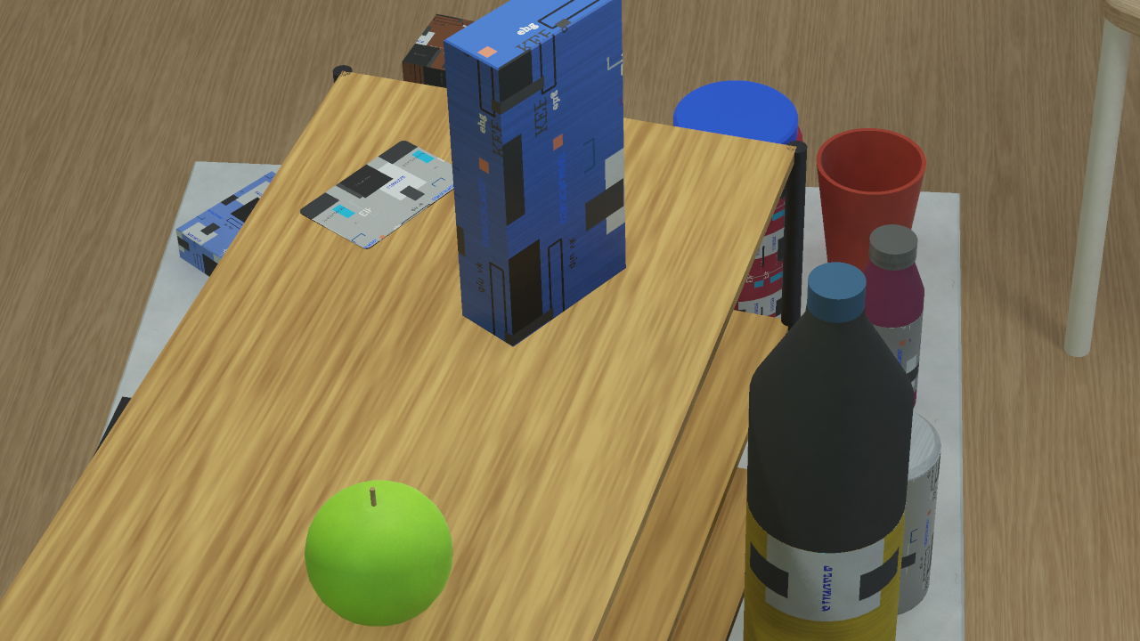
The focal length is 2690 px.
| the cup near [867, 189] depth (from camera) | 1.87 m |
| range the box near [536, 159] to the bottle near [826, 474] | 0.23 m |
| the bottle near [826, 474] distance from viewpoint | 1.42 m |
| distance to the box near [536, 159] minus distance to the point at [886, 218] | -0.46 m |
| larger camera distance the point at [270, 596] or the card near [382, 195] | The card near [382, 195] |
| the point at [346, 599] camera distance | 1.23 m |
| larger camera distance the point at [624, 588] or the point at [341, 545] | The point at [624, 588] |
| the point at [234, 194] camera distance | 1.92 m |
